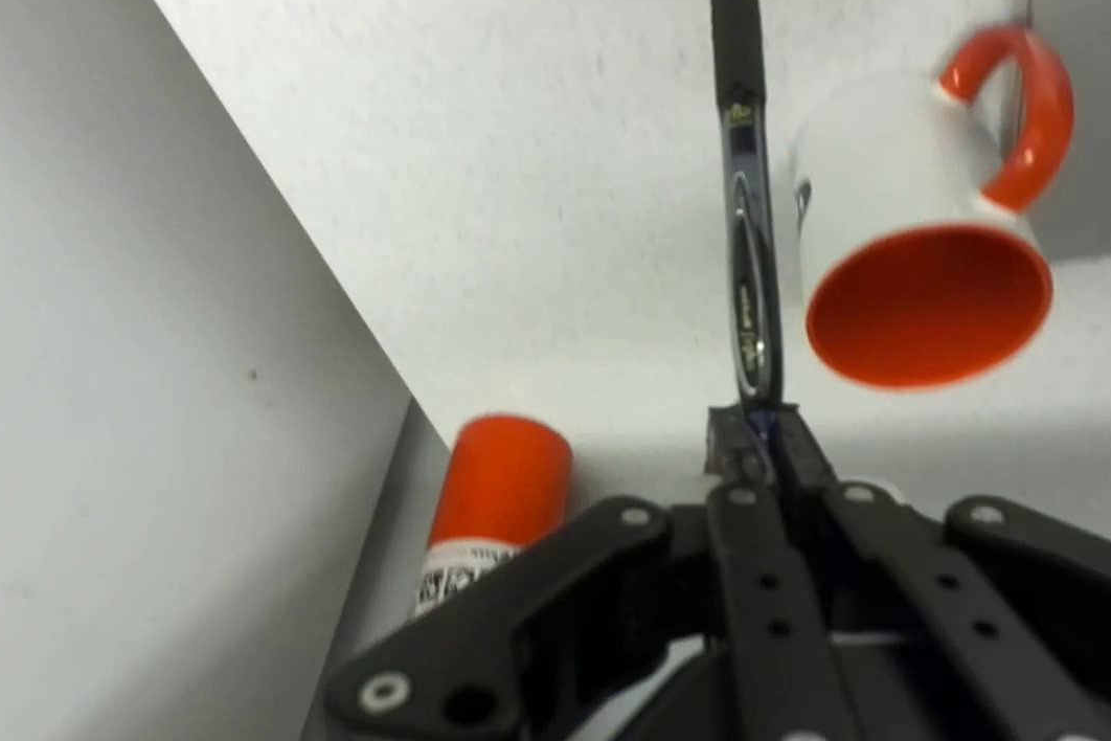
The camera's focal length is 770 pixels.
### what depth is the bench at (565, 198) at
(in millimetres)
377 millimetres.

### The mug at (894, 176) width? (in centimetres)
8.7 centimetres.

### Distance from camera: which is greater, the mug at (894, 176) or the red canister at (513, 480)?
The red canister.

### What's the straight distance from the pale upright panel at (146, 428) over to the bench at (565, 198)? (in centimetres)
23.9 centimetres.

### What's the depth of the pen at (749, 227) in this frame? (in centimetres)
16.4 centimetres.

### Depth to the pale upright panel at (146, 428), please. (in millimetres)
385 millimetres.

